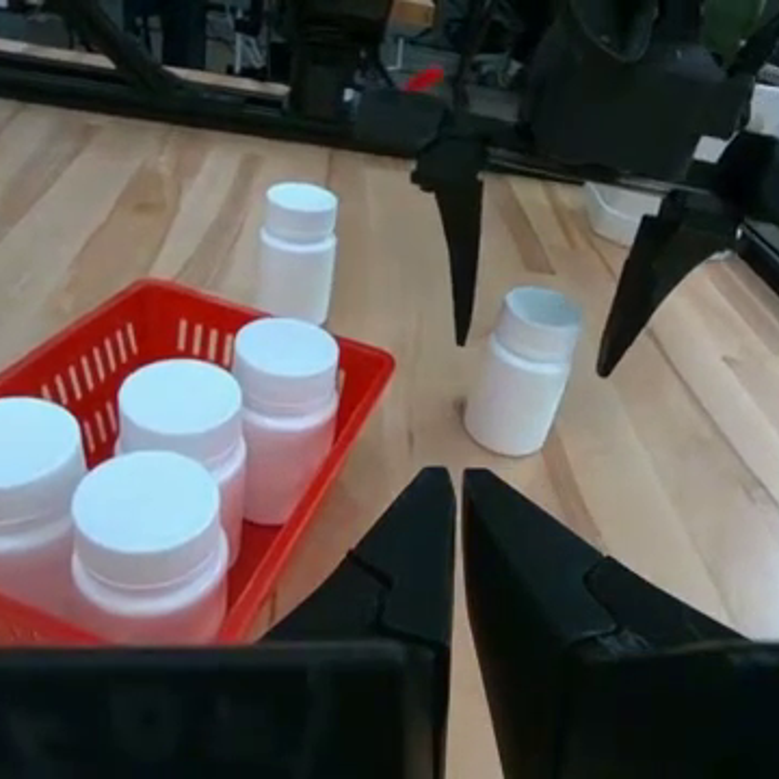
Operator: How wide do my fingers need to spread to hold the white bottle seen at [518, 392]? A rough figure will do. Tell me briefly.
Robot: About 36 mm across.
Operator: How much does the white bottle seen at [518, 392] measure along its longest side? A rough figure will do. Tell me briefly.
Robot: It measures roughly 78 mm.
Operator: Nearer to camera: the cap seen at [7, 464], or the basket seen at [161, 321]? Tell me briefly.
Robot: the cap
Operator: Along the viewing direction, how far away is the white bottle seen at [518, 392]? A rough figure will do. Tell me briefly.
Robot: 312 mm or so.
